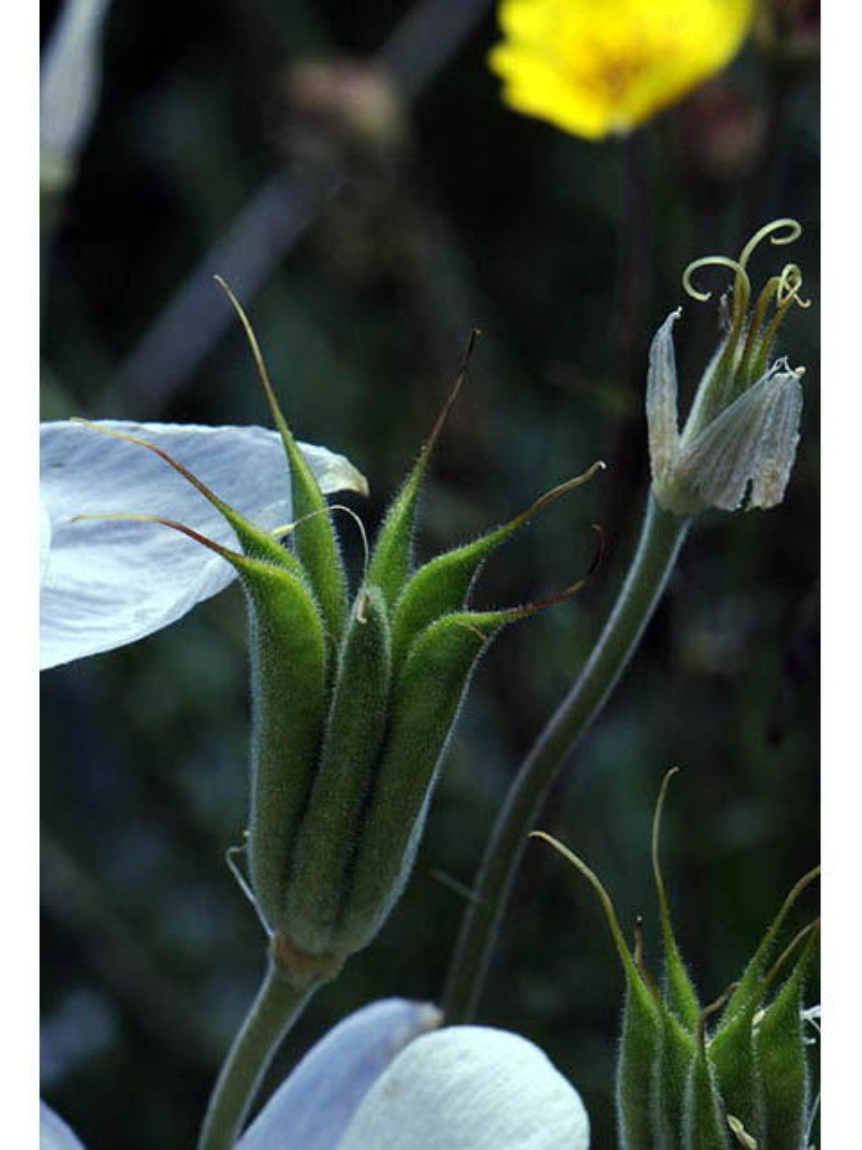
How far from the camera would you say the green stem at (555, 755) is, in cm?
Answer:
15 cm from the camera.
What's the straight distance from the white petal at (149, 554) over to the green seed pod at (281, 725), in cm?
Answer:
approx 2 cm
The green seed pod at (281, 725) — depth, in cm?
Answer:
About 15 cm from the camera.
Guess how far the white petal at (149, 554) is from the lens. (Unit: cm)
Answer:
Roughly 16 cm.
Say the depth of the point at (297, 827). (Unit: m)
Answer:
0.15 m or so.
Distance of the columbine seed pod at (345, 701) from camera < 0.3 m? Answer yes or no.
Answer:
yes
